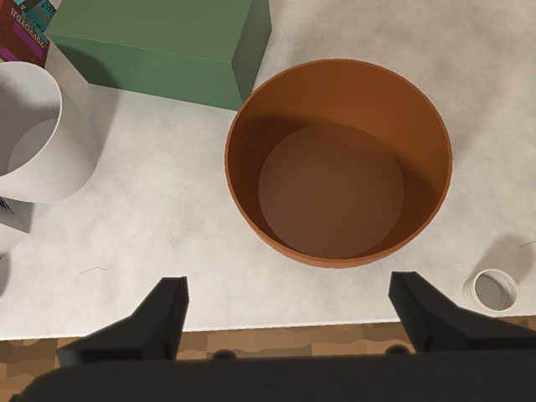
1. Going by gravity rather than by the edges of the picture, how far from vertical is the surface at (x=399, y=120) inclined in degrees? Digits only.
11
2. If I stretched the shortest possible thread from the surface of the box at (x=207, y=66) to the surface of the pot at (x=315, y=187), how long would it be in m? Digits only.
0.04
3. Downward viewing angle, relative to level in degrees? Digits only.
70
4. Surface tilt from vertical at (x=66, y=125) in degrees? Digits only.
1
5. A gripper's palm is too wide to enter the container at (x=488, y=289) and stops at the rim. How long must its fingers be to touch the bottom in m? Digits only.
0.02
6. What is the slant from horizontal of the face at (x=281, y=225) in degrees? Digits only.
0
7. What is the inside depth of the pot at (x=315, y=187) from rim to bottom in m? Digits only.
0.07
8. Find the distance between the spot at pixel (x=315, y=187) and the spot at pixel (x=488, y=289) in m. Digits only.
0.16
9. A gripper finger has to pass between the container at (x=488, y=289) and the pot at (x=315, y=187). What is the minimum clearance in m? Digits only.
0.06
